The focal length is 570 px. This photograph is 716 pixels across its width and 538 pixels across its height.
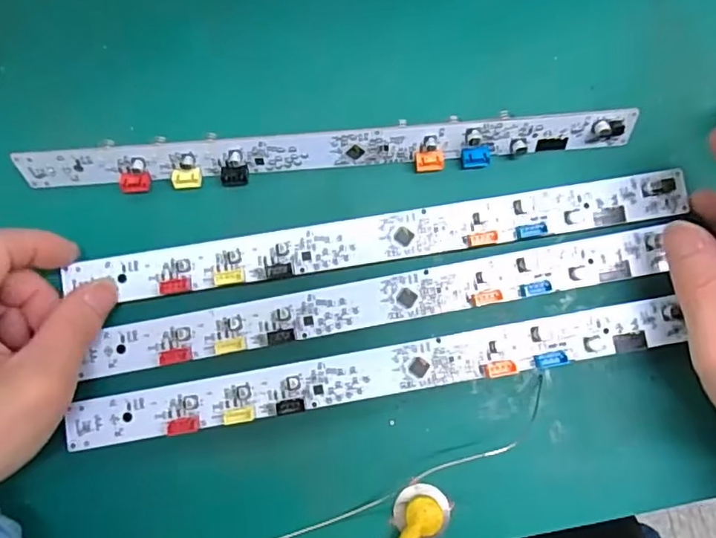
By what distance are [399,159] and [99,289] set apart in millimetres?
151

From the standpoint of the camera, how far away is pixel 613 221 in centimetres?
26.6

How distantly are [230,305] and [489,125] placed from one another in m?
0.15

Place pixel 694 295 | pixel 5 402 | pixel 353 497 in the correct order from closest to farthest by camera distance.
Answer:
pixel 5 402 < pixel 694 295 < pixel 353 497

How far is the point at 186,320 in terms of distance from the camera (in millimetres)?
261

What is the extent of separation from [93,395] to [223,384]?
0.193 ft

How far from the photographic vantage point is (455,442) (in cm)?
26.3

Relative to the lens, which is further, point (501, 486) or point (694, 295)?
point (501, 486)

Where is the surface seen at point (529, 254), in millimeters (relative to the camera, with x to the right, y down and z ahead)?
(79, -7, 263)

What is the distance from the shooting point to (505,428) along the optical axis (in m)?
0.26

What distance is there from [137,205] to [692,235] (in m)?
0.25

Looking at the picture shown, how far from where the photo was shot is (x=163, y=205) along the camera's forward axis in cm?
28.2

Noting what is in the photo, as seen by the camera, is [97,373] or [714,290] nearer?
[714,290]

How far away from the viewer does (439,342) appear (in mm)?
258

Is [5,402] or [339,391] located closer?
[5,402]

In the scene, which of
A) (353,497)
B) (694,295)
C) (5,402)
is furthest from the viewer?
(353,497)

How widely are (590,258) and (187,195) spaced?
0.19 meters

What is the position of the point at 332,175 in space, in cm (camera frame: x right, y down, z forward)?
(-1.3, -4.6, 28.1)

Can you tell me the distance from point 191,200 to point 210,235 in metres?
0.02

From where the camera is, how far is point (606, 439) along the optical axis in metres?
0.26

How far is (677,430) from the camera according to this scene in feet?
0.86

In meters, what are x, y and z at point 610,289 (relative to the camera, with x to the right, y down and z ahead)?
(0.118, 0.010, 0.267)

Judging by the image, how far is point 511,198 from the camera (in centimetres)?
26.5
